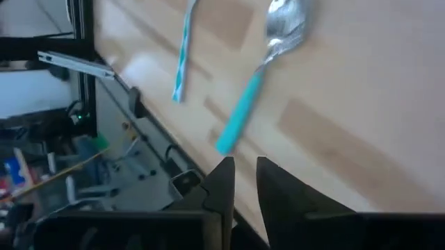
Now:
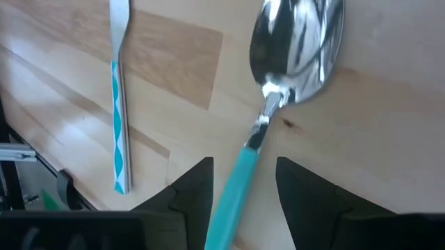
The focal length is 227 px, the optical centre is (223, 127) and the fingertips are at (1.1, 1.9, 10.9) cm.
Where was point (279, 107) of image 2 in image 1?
[277, 53]
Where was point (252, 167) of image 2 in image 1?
[256, 84]
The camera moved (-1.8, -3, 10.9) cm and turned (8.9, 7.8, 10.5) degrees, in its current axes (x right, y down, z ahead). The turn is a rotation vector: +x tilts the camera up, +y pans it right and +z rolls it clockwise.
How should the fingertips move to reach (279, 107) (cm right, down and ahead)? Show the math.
In image 1: (277, 53)
Lens distortion: small
Corrected for the turn = (277, 53) rotated by (-8.9, -7.8, -10.5) degrees = (234, 86)
Disparity in x = 234 - 279 = -45 px
Pixels from centre = 234 - 223 = 11 px
Depth = (focal length * move right - pixels from centre * move ahead) / disparity = (227 * (-1.8) - 11 * 10.9) / (-45) = (-408.6 - 119.9) / (-45) = -528.5 / (-45) = 11.7 cm
Right of the camera = (x - centre x) * depth / focal length = (279 - 223) * 11.7 / 227 = 2.9 cm
Down from the camera = (y - centre y) * depth / focal length = (107 - 127) * 11.7 / 227 = -1.0 cm
From the fingertips = (right, down, depth) - fingertips = (2.9, -1.0, 11.7) - (1.1, 1.9, 10.9) = (1.8, -2.9, 0.8) cm
If I closed now, would that point be between the fingertips? no
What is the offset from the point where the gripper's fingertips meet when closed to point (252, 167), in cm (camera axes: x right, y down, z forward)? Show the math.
In image 1: (256, 84)
Lens distortion: small
Corrected for the turn = (256, 84) rotated by (-8.9, -7.8, -10.5) degrees = (220, 117)
Disparity in y = 117 - 167 = -50 px
Pixels from centre = 117 - 127 = -10 px
Depth = (focal length * move down - pixels from centre * move ahead) / disparity = (227 * (-3) - (-10) * 10.9) / (-50) = (-681 - (-109)) / (-50) = -572 / (-50) = 11.4 cm
Right of the camera = (x - centre x) * depth / focal length = (252 - 223) * 11.4 / 227 = 1.5 cm
Down from the camera = (y - centre y) * depth / focal length = (167 - 127) * 11.4 / 227 = 2.0 cm
From the fingertips = (right, down, depth) - fingertips = (1.5, 2.0, 11.4) - (1.1, 1.9, 10.9) = (0.4, 0.1, 0.5) cm
If I closed now, would that point be between the fingertips? yes
